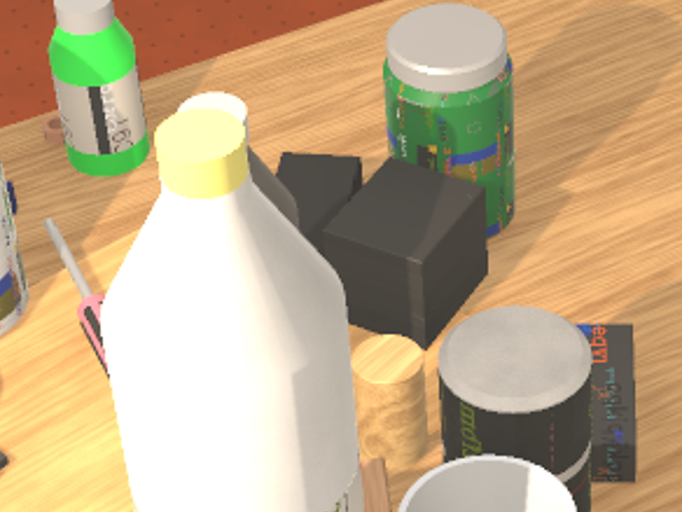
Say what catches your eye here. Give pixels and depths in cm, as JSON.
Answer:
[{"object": "bottle", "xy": [96, 82], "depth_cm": 124.3}]

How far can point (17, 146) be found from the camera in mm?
1308

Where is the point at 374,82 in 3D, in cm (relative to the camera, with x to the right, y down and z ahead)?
(2.0, -9.9, 133.5)

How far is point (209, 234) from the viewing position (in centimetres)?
79.6

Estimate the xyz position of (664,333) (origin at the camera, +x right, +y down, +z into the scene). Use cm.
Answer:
(16.4, 3.9, 115.8)

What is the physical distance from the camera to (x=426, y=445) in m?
1.101

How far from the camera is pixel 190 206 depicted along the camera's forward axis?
0.792m

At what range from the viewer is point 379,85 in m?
1.333

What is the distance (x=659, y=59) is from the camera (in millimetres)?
1337

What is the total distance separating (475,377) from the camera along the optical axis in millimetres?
965

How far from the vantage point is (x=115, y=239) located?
124.1 centimetres
